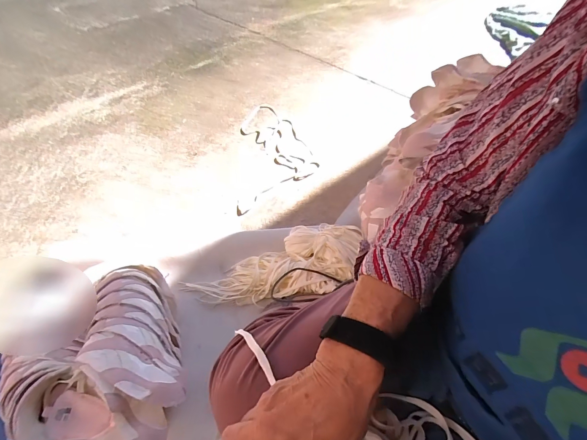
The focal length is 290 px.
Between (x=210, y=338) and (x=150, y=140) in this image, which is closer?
(x=210, y=338)

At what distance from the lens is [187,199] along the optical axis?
1.033 metres

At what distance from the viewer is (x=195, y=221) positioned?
96.6 cm

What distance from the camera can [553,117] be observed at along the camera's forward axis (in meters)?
0.178

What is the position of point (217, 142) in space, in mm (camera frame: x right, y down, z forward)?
(-315, -323, 1221)

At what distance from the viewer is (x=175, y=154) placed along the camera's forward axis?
1194mm

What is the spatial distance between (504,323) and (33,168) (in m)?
1.610

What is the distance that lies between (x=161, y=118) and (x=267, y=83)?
0.579 m

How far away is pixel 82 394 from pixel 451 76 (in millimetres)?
999

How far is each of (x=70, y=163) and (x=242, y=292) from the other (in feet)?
3.333

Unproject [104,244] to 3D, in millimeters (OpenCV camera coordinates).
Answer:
(-605, 79, 940)

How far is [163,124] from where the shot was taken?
4.480 ft

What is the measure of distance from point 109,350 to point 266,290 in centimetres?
33.7

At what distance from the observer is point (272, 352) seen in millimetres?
305

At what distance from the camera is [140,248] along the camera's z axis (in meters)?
0.939

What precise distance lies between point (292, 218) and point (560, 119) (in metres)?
0.779

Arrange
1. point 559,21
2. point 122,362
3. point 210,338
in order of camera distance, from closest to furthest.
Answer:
point 559,21 < point 122,362 < point 210,338

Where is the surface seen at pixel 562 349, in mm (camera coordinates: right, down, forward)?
(176, 85, 193)

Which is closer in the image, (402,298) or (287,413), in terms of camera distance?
(287,413)

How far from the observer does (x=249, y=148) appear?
3.845 feet

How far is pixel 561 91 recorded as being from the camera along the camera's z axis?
6.73 inches

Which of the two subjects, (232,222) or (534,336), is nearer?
(534,336)

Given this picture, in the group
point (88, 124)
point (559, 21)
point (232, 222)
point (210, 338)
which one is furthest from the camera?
point (88, 124)
